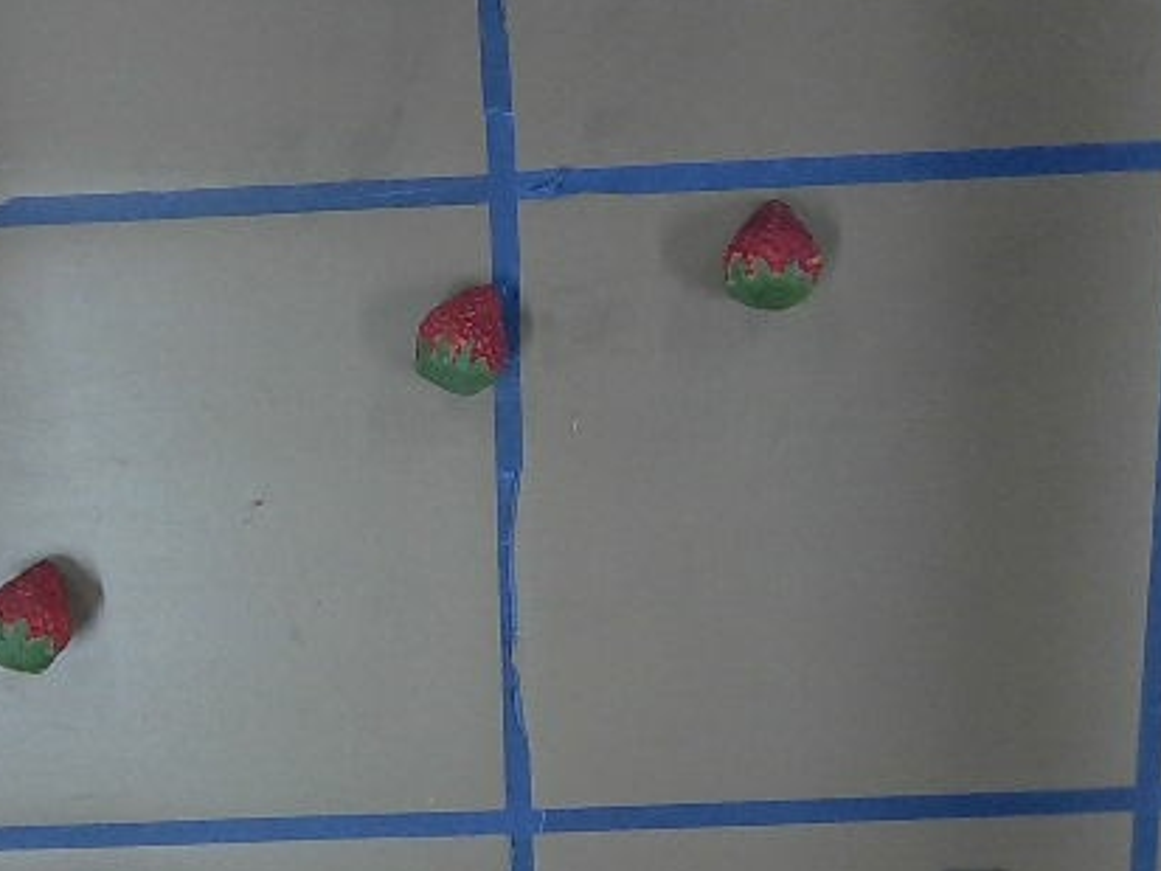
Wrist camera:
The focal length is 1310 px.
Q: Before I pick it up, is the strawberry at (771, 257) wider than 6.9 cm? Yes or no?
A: no
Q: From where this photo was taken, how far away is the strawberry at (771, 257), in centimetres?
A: 42.8 cm
